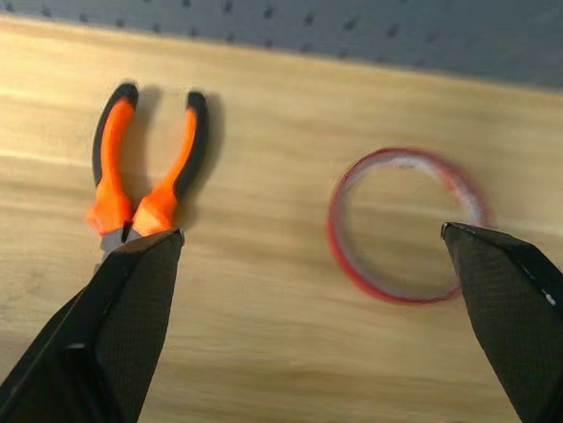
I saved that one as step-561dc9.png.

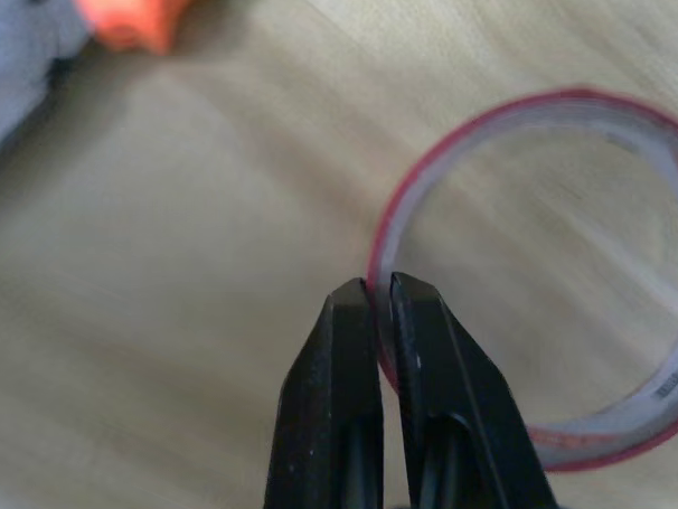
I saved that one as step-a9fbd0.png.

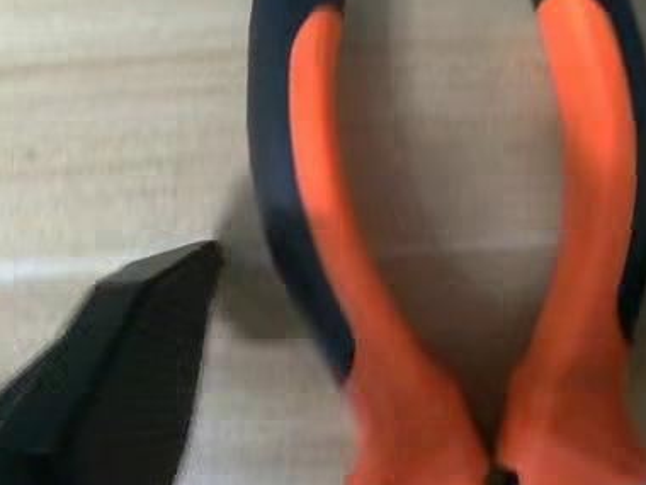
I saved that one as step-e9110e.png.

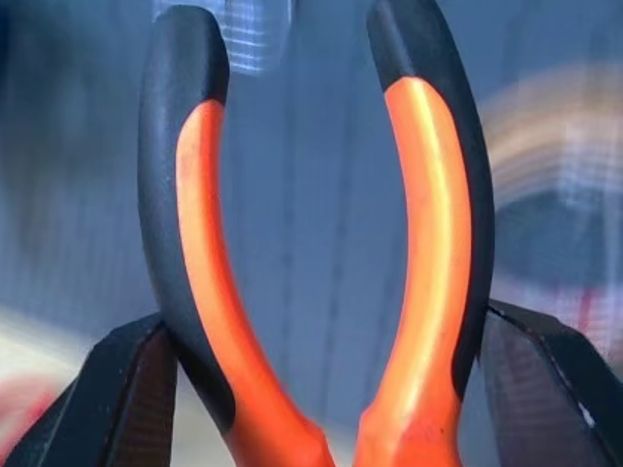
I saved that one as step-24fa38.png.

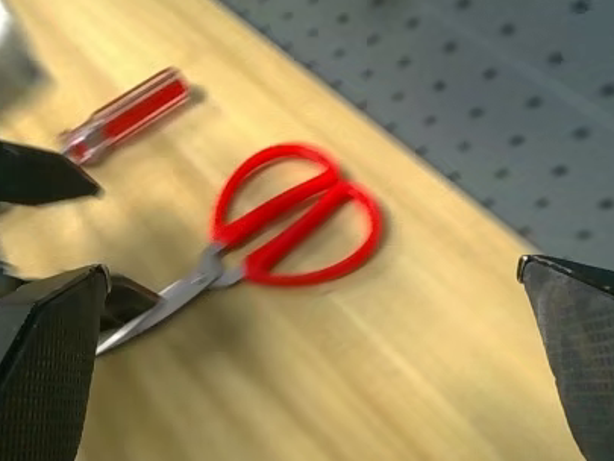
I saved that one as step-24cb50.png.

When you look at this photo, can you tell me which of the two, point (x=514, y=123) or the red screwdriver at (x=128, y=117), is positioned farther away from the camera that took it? The red screwdriver at (x=128, y=117).
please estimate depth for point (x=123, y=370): 11.0 in.
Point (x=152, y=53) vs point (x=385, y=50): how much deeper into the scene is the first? 3.4 in.
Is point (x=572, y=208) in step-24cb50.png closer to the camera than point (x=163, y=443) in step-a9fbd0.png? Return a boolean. False
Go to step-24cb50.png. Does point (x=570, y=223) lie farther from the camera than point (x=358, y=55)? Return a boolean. False
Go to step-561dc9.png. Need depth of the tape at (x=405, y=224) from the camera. 8.5 in.
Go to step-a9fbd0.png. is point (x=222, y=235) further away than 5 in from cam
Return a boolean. False
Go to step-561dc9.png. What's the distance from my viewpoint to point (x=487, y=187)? 9.1 in.
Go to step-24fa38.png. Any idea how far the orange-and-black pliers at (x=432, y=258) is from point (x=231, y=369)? 1.3 in.
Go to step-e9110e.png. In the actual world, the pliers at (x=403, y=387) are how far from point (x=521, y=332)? 1.0 in.
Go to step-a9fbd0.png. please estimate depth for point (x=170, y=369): 3.9 in.
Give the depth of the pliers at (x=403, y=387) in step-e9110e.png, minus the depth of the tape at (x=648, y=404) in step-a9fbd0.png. -0.8 in.
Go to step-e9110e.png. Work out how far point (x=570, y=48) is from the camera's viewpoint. 3.8 in.
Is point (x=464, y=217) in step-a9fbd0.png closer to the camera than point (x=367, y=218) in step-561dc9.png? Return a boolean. True
